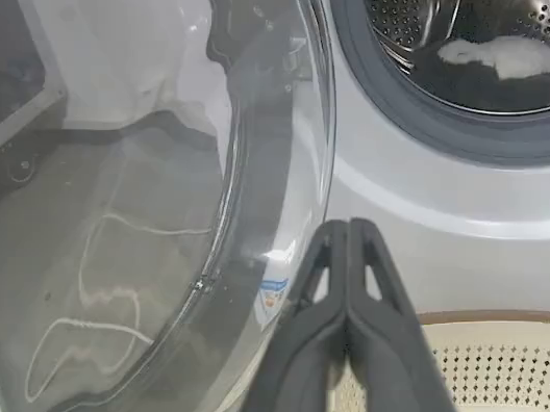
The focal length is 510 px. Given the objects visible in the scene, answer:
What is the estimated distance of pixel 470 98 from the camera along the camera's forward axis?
1.846 feet

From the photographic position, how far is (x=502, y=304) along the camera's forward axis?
1.857 ft

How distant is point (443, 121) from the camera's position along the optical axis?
0.48 metres

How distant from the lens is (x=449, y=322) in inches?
21.57

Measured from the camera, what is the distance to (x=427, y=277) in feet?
1.88

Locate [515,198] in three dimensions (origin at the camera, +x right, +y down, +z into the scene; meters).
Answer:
(0.245, -0.008, 0.497)

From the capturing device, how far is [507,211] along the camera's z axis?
50.8 cm

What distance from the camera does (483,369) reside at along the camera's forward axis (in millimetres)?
575

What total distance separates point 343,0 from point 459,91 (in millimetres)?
209

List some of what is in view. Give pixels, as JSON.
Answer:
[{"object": "wide-open washing machine door", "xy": [2, 185]}]

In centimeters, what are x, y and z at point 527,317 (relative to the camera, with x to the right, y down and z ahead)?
(27.6, 12.5, 53.0)

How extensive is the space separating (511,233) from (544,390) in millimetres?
207

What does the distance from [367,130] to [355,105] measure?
2.9 centimetres

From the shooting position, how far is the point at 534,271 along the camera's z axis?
0.53 metres
